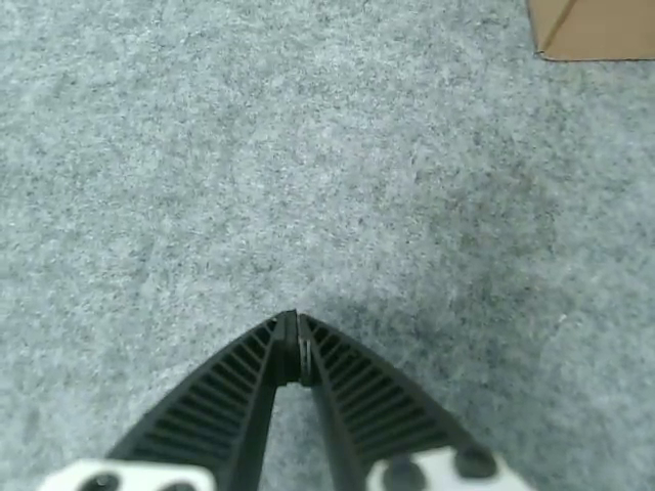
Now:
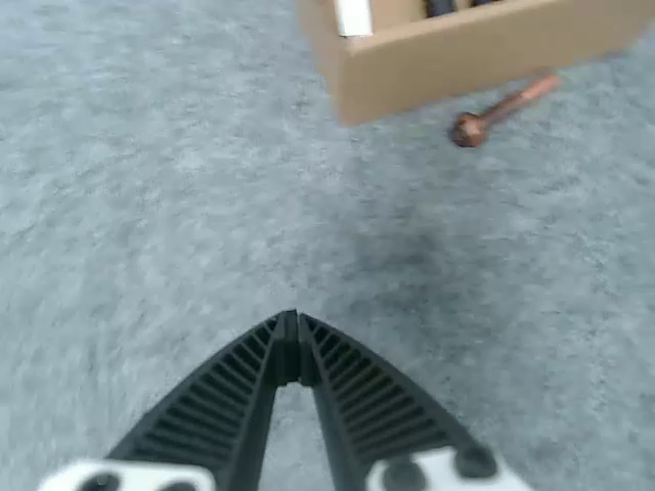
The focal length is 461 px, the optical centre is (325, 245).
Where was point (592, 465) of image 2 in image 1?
out of view
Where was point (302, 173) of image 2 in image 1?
[478, 102]
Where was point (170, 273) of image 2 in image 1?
[273, 181]
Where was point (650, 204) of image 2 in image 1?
out of view
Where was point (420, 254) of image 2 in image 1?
[630, 247]
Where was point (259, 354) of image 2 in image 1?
on the gripper
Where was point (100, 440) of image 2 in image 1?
[120, 374]
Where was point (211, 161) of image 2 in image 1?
[360, 59]
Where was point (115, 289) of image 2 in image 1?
[197, 182]
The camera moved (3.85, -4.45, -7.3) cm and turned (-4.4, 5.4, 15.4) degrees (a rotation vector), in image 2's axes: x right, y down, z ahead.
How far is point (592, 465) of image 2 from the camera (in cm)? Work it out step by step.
Match in image 1: out of view, so can't triangulate
Depth ≈ 22.5 cm
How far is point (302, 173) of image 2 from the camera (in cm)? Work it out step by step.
Match in image 1: (478, 102)
Lens distortion: small
With the camera's turn undone = (478, 102) rotated by (4.4, -5.4, -15.4) degrees = (387, 36)
Disparity in y = 36 − 173 = -137 px
Pixels from centre = 36 − 245 = -209 px
Depth = (focal length × move down − pixels from centre × move ahead) / disparity = (461 × (-4.45) − (-209) × (-7.3)) / (-137) = (-2051.45 − 1525.7) / (-137) = -3577.15 / (-137) = 26.1 cm
